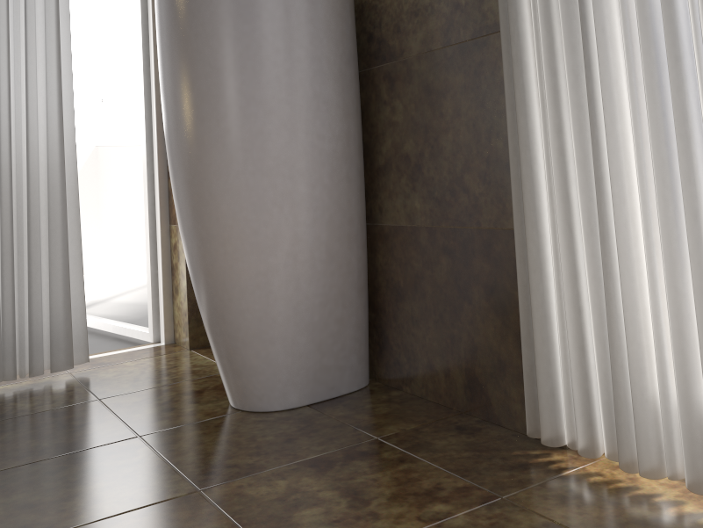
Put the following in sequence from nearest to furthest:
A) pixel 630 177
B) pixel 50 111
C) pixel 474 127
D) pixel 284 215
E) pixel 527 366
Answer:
pixel 630 177, pixel 527 366, pixel 474 127, pixel 284 215, pixel 50 111

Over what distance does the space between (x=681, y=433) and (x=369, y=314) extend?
85 centimetres

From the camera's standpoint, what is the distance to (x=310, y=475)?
1.33 metres

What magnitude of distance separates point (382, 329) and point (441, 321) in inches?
9.1

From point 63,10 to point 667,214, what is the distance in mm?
1718

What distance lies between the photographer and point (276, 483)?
1.31 m

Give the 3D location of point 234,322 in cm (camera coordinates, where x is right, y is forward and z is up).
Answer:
(-24, 162, -11)

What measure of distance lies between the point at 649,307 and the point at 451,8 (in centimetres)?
67

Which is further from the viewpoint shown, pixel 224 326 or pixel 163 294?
pixel 163 294

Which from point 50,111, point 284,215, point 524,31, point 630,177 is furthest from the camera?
point 50,111

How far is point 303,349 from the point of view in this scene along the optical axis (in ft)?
5.42

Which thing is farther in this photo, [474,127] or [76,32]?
[76,32]

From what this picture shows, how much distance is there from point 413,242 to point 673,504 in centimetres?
70

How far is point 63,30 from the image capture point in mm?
2049

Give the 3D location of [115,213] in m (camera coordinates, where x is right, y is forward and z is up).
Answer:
(-0.81, 2.66, 0.17)

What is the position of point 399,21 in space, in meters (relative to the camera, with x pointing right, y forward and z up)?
(0.10, 1.58, 0.52)

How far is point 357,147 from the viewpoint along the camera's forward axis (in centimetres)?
165

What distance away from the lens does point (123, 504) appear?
50.5 inches

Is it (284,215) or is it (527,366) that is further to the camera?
(284,215)

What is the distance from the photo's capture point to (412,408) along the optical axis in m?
1.63

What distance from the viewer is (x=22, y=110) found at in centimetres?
201

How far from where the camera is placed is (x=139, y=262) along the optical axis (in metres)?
2.55

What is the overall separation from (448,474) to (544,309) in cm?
30
